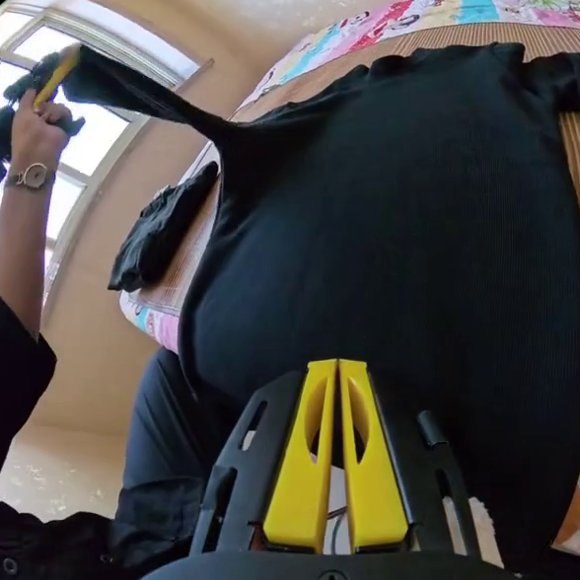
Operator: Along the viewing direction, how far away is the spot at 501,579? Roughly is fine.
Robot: approximately 2 cm
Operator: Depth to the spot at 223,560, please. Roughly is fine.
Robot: approximately 4 cm
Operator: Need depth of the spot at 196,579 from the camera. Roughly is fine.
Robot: approximately 3 cm
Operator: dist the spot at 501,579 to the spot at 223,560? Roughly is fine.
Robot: approximately 6 cm
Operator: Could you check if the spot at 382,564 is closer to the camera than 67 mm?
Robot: yes
